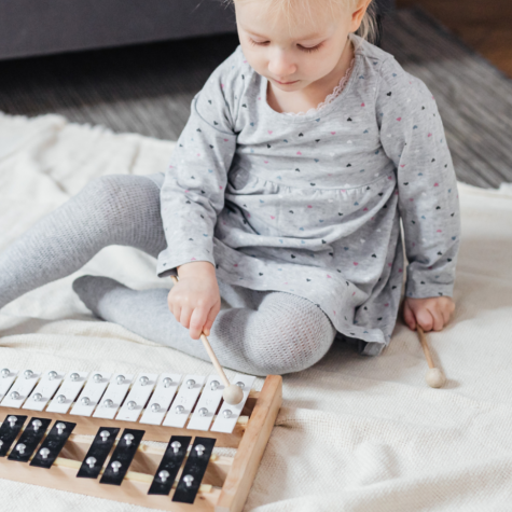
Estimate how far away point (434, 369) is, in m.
0.968
